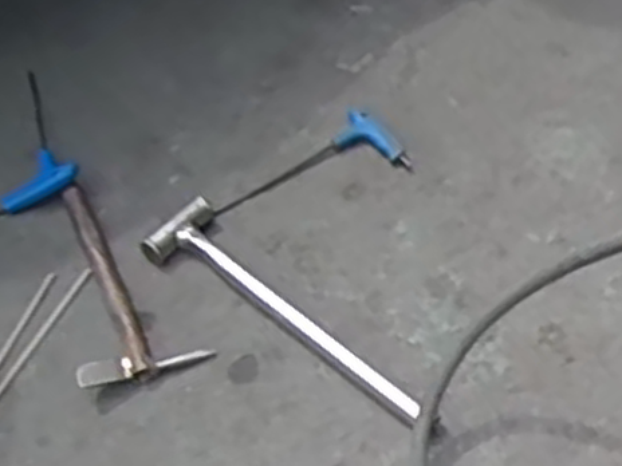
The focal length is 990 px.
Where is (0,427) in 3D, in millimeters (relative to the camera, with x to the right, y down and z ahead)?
(-254, 159, 809)

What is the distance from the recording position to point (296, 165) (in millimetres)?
1001

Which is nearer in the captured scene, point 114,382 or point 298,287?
point 114,382

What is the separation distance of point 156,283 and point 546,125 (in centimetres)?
43.2

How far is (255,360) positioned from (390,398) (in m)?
0.13

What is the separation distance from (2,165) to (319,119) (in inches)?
12.53

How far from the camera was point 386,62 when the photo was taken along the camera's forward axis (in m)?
1.09

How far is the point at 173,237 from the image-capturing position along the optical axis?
36.26 inches

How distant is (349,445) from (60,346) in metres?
0.27

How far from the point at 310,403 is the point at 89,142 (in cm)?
35.7

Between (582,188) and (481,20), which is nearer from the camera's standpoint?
(582,188)

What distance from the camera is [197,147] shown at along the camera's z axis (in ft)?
3.32

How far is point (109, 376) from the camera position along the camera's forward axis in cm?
82.6

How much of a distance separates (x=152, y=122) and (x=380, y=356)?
35.4cm

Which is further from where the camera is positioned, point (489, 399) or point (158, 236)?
point (158, 236)

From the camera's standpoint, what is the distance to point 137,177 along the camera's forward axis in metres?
0.98

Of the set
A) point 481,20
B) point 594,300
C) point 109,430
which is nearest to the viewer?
point 109,430

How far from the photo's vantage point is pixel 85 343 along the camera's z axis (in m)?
0.86

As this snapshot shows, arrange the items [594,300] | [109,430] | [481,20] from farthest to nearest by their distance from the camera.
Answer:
[481,20] > [594,300] > [109,430]

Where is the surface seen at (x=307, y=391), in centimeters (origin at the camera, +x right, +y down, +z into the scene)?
(-0.3, 13.6, 84.3)

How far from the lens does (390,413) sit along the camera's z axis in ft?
2.69

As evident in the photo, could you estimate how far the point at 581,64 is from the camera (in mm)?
1092

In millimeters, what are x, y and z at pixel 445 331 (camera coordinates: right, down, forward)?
(120, 87, 878)
